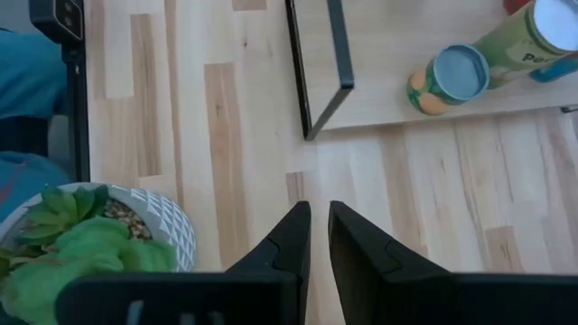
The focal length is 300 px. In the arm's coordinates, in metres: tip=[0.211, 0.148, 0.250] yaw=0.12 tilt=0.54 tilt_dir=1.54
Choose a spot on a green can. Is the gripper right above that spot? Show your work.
Green can: at (450, 82)
Where the gripper would land: (282, 216)
Gap right in the picture ≈ 0.169 m
Gap up in the picture ≈ 0.137 m
Picture right, in the arm's axes = (cos(yaw), sin(yaw)) = (cos(0.12), sin(0.12)) = (0.993, 0.120)
Picture up, in the arm's axes = (-sin(yaw), cos(yaw)) = (-0.120, 0.993)
Move = gap right × picture right + gap up × picture up = 0.169 × (0.993, 0.120) + 0.137 × (-0.120, 0.993) = (0.151, 0.156) m
New position = tip + move = (0.211, 0.148) + (0.151, 0.156) = (0.362, 0.304) m
Length of the move = √(0.151² + 0.156²) = 0.217 m
Lined up (within 0.02 m)? 0.217 ≥ 0.02, so no
